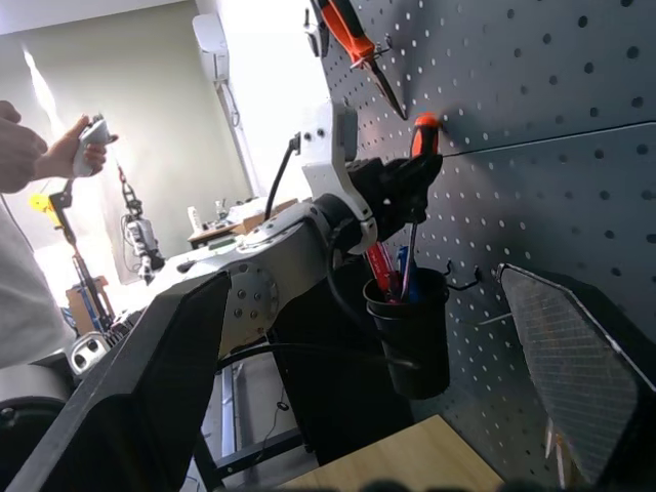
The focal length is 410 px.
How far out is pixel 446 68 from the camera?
0.35 meters

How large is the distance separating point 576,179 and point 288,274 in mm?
196

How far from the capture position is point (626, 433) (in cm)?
6.4

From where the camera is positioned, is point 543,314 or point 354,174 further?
point 354,174

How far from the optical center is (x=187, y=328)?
7.8 centimetres

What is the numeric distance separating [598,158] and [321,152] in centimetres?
17.8

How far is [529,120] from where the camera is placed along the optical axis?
27.6 centimetres

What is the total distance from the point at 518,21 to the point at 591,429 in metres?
0.27

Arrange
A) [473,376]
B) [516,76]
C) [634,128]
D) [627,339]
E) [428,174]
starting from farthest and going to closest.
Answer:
[473,376] > [428,174] > [516,76] > [634,128] > [627,339]

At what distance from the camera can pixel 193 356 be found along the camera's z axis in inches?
3.15

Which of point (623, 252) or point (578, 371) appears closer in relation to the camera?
point (578, 371)

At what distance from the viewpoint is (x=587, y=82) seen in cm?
22.6

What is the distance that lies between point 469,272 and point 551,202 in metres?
0.15

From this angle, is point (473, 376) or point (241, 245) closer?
point (241, 245)

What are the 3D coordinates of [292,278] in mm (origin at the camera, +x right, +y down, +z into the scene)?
(-22, 23, 291)

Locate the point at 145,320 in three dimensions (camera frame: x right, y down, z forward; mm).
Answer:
(-34, 14, 76)

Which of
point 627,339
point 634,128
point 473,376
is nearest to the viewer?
point 627,339

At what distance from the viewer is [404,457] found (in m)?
0.57

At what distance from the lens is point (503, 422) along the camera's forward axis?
437 mm

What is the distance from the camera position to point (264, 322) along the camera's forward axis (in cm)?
27.9

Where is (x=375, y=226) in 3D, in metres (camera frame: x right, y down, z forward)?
(0.042, -0.017, 0.326)

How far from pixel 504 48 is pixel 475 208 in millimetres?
134
